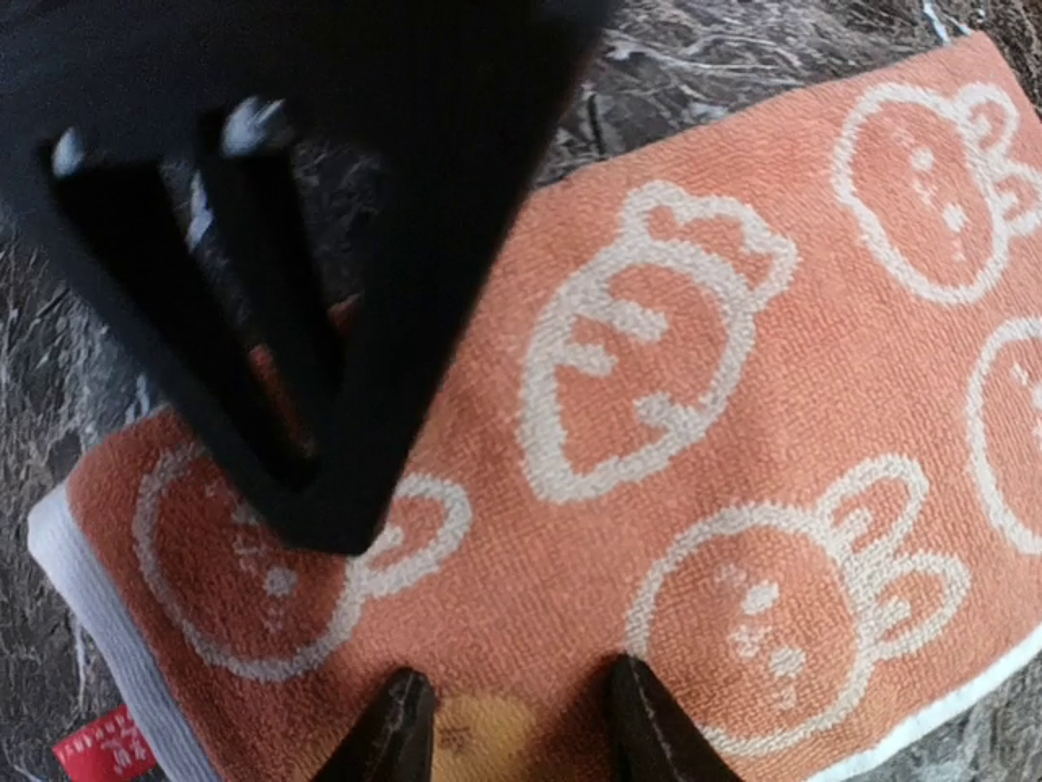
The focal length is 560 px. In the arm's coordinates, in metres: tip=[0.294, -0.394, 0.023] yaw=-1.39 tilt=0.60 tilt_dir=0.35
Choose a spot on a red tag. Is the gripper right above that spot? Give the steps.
Red tag: at (109, 750)
Going straight down, the gripper lands at: (520, 689)
Offset right in the image: about -0.119 m
Offset up in the image: about -0.043 m
Image right, in the arm's axes = (cos(yaw), sin(yaw)) = (cos(-1.39), sin(-1.39)) = (0.180, -0.984)
Image up, in the arm's axes = (-sin(yaw), cos(yaw)) = (0.984, 0.180)
Move = offset right * image right + offset up * image up = -0.119 * (0.180, -0.984) + (-0.043) * (0.984, 0.180) = (-0.064, 0.109) m
Goal = tip + move = (0.294, -0.394) + (-0.064, 0.109) = (0.230, -0.285) m
Distance to move = sqrt((-0.064)^2 + 0.109^2) = 0.126 m
Lined up (within 0.02 m)? 0.126 >= 0.02, so no
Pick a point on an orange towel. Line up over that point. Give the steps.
Orange towel: at (728, 447)
Going straight down, the gripper lands at: (520, 689)
Offset right in the image: about 0.038 m
Offset up in the image: about 0.043 m
Image right, in the arm's axes = (cos(yaw), sin(yaw)) = (cos(-1.39), sin(-1.39)) = (0.180, -0.984)
Image up, in the arm's axes = (-sin(yaw), cos(yaw)) = (0.984, 0.180)
Move = offset right * image right + offset up * image up = 0.038 * (0.180, -0.984) + 0.043 * (0.984, 0.180) = (0.049, -0.030) m
Goal = tip + move = (0.294, -0.394) + (0.049, -0.030) = (0.343, -0.424) m
Distance to move = sqrt(0.049^2 + (-0.030)^2) = 0.057 m
Lined up to begin with (within 0.02 m)? 0.057 >= 0.02, so no
